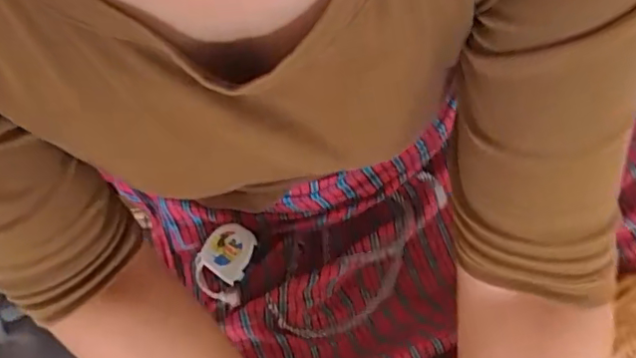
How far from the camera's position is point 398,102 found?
28.8 centimetres

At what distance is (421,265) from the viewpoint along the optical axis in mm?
582

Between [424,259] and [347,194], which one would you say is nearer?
[347,194]

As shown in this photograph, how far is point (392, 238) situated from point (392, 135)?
24.0cm

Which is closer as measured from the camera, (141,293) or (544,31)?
(544,31)

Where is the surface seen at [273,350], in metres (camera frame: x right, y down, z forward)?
(-0.040, 0.155, 0.507)

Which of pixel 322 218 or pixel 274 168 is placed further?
pixel 322 218

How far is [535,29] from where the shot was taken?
0.231 meters

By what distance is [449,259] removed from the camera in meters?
0.577

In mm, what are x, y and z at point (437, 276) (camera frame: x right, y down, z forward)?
(125, 102, 579)

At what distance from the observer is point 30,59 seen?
23.2 centimetres

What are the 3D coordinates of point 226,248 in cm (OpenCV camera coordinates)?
(-8.5, 6.5, 52.4)

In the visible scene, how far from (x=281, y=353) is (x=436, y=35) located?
0.348 meters

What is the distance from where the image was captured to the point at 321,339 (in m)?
0.530

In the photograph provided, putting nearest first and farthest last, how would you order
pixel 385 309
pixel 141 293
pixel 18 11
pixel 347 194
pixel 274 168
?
pixel 18 11, pixel 274 168, pixel 141 293, pixel 347 194, pixel 385 309

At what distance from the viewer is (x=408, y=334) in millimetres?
563

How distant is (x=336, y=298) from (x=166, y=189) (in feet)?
0.872

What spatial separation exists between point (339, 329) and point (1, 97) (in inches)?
15.06

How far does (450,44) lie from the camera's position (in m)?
0.267

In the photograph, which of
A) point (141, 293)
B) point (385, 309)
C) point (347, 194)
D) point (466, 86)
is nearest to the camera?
point (466, 86)

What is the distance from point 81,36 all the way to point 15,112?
0.199 feet

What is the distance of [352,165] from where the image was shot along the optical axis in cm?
31.9

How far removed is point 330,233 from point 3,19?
1.234ft
